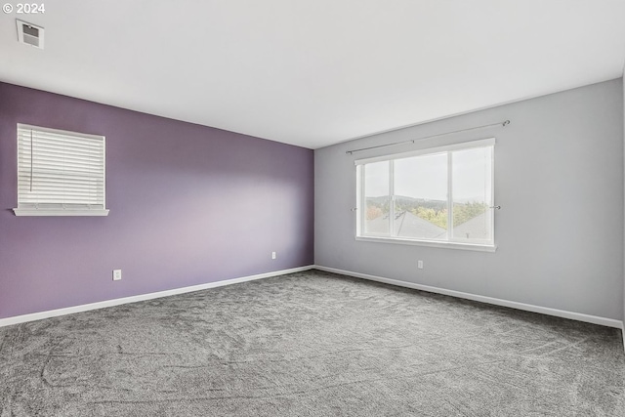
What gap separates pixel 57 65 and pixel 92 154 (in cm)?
113

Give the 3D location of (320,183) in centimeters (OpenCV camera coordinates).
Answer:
(16, -50, 609)

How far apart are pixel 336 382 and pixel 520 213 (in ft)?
9.69

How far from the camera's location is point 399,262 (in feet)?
15.6

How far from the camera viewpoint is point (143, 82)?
122 inches

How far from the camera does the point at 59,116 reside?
342cm

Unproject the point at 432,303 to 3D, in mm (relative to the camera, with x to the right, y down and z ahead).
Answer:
(1495, 1183, 3828)

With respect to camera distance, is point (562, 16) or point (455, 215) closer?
point (562, 16)

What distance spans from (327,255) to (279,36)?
4.28 meters

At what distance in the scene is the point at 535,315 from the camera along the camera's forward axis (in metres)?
3.34

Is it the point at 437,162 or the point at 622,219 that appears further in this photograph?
the point at 437,162

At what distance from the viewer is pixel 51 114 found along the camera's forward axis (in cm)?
337

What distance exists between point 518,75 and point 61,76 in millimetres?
4420

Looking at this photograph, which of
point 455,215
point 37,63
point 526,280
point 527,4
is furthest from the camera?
point 455,215

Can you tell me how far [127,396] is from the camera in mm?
1888

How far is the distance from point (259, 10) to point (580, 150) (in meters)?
3.43

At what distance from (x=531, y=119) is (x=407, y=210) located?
1.96 metres

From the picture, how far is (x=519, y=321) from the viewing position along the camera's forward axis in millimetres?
3160

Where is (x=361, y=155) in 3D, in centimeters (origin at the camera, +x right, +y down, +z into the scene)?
(86, -92, 535)

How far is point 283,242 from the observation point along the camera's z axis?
18.6ft

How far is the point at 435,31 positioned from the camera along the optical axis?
87.7 inches

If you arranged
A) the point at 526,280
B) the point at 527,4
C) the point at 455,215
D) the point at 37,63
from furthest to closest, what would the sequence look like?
the point at 455,215 > the point at 526,280 > the point at 37,63 > the point at 527,4

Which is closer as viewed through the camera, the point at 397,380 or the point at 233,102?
the point at 397,380
